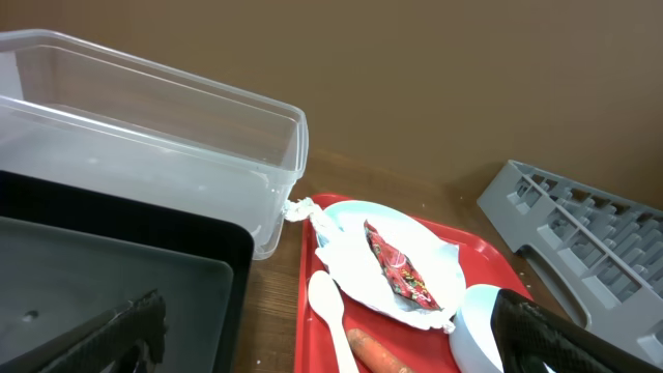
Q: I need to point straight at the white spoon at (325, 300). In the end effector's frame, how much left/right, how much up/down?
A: 0.5 cm left, 15.7 cm down
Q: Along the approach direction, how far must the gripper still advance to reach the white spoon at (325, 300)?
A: ~16.1 cm
